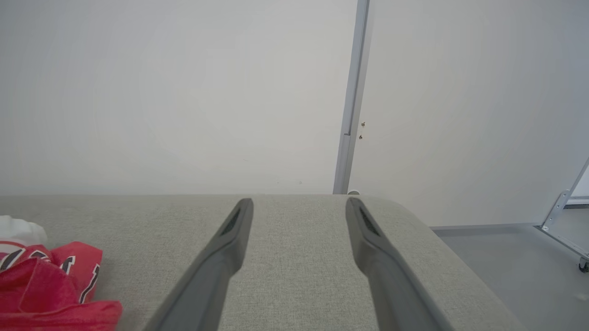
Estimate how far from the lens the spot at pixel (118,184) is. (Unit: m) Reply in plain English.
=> I'd estimate 0.581 m.
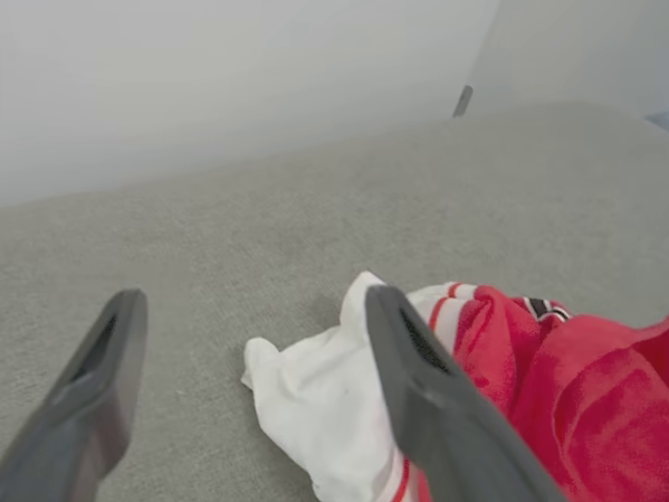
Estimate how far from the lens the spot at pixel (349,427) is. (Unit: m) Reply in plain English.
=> I'd estimate 0.258 m.
